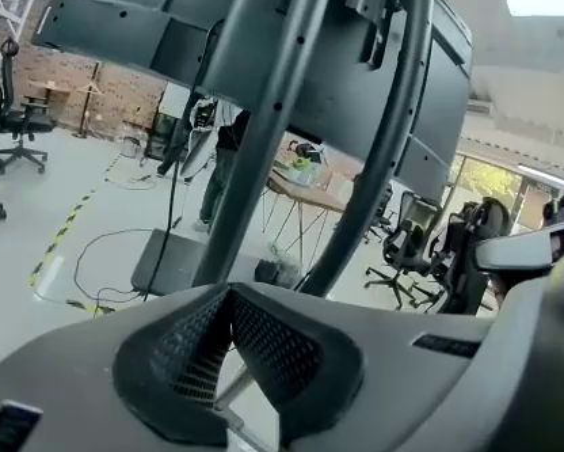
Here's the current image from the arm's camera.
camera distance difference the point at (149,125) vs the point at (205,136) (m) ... 1.29
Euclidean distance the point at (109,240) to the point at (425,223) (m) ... 2.64
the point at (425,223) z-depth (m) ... 1.88
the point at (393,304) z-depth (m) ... 2.20
